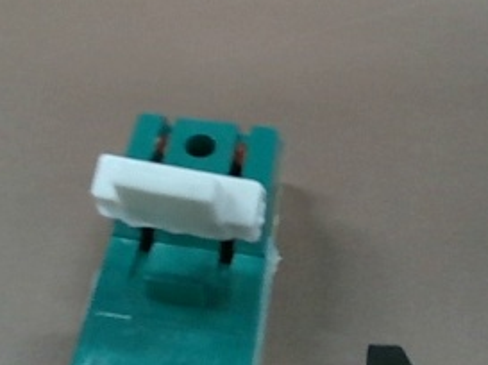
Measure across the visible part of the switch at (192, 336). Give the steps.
Physical size ≈ 4.5 cm
Edges: (83, 322), (263, 345)
Size in pixels = √((263 − 83)² + (345 − 322)²) = 181 px
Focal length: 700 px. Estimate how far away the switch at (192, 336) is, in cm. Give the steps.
Depth = focal length × physical size ÷ size in pixels = 700 × 4.5 ÷ 181 = 17.4 cm
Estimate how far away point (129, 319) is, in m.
0.174
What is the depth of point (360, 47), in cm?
29.4
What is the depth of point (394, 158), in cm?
25.0
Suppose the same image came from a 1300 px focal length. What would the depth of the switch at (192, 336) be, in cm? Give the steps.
Depth = focal length × physical size ÷ size in pixels = 1300 × 4.5 ÷ 181 = 32.3 cm
